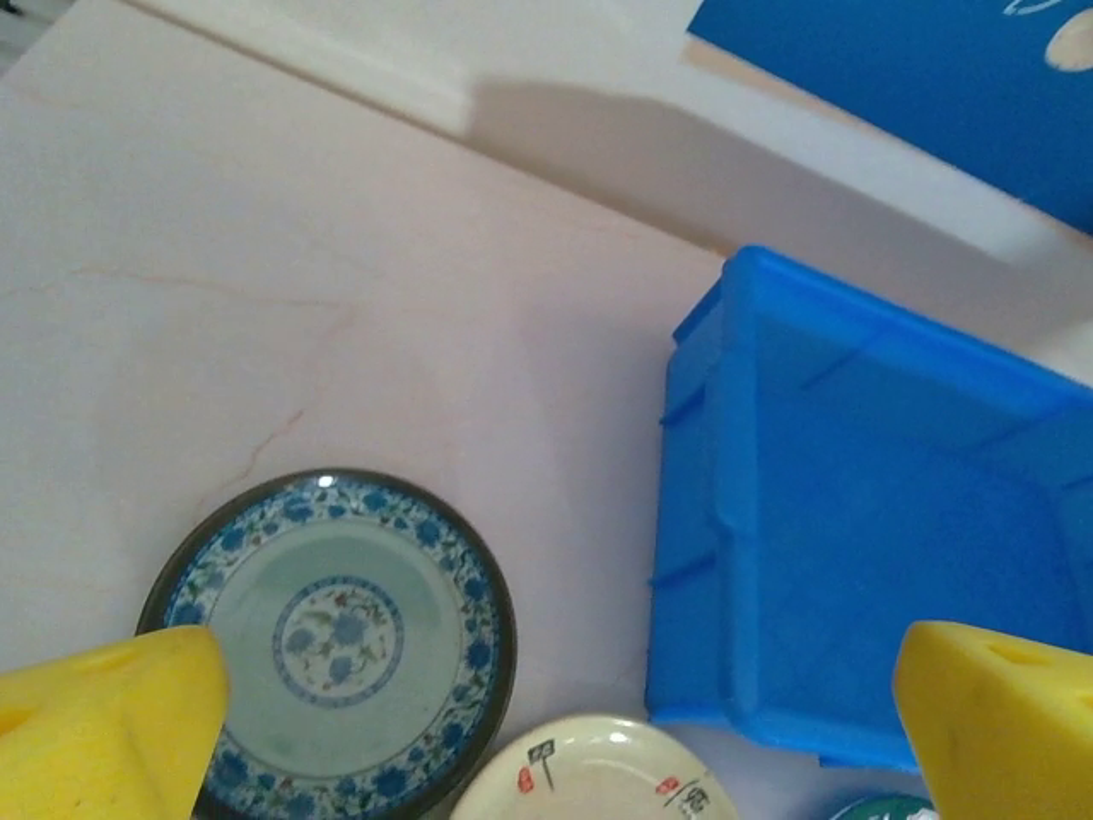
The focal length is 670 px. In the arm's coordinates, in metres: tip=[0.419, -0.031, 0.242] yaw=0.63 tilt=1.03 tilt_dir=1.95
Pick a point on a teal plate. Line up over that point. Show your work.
Teal plate: at (333, 641)
Where the gripper would land: (350, 751)
Offset right in the image ≈ -0.014 m
Offset up in the image ≈ 0.042 m
Image right, in the arm's axes = (cos(yaw), sin(yaw)) = (cos(0.63), sin(0.63)) = (0.808, 0.589)
Image up, in the arm's axes = (-sin(yaw), cos(yaw)) = (-0.589, 0.808)
Move = offset right × image right + offset up × image up = -0.014 × (0.808, 0.589) + 0.042 × (-0.589, 0.808) = (-0.036, 0.026) m
Goal = tip + move = (0.419, -0.031) + (-0.036, 0.026) = (0.383, -0.005) m
Length of the move = √((-0.036)² + 0.026²) = 0.044 m
Lined up to begin with (within 0.02 m)? 0.044 ≥ 0.02, so no
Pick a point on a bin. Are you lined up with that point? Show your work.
Bin: at (701, 564)
Where the gripper would land: (350, 751)
Offset right in the image ≈ 0.133 m
Offset up in the image ≈ 0.074 m
Image right, in the arm's axes = (cos(yaw), sin(yaw)) = (cos(0.63), sin(0.63)) = (0.808, 0.589)
Image up, in the arm's axes = (-sin(yaw), cos(yaw)) = (-0.589, 0.808)
Move = offset right × image right + offset up × image up = 0.133 × (0.808, 0.589) + 0.074 × (-0.589, 0.808) = (0.064, 0.138) m
Goal = tip + move = (0.419, -0.031) + (0.064, 0.138) = (0.483, 0.107) m
Length of the move = √(0.064² + 0.138²) = 0.152 m
Lined up (within 0.02 m)? 0.152 ≥ 0.02, so no
